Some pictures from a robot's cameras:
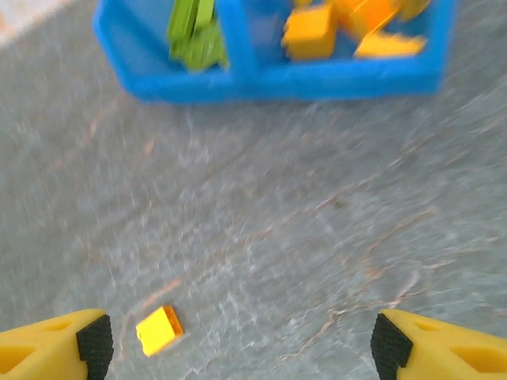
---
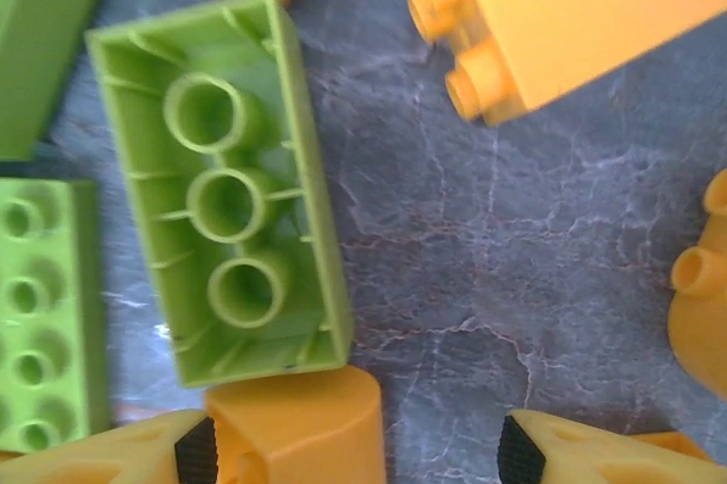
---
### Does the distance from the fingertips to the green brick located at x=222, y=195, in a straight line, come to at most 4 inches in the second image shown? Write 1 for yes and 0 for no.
1

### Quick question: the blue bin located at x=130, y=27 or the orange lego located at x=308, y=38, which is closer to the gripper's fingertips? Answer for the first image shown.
orange lego

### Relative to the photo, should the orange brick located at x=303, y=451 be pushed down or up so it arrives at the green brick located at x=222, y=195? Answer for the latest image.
up

